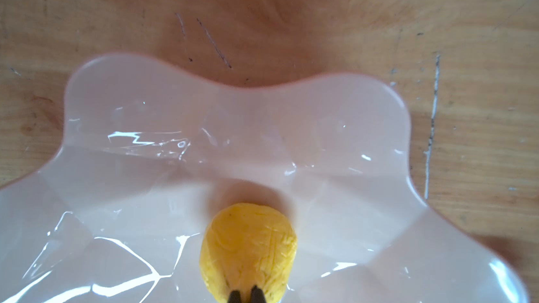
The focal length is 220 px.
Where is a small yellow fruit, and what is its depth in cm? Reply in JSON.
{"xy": [249, 249], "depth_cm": 10.2}
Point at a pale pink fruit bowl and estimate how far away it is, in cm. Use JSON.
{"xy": [74, 249], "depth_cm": 12.0}
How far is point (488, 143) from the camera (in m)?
0.140
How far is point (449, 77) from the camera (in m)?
0.134
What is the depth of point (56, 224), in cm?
10.9
